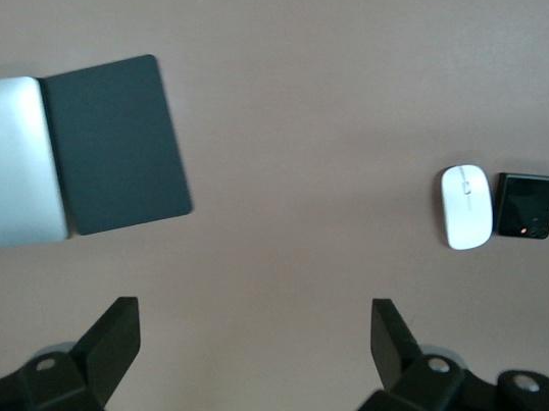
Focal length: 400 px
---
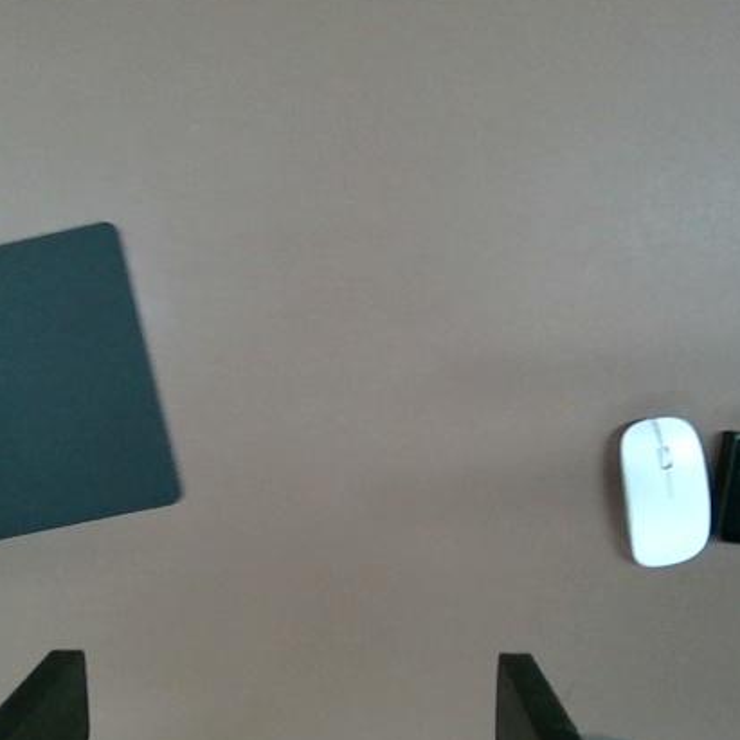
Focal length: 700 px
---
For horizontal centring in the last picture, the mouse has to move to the left.
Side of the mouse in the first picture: right.
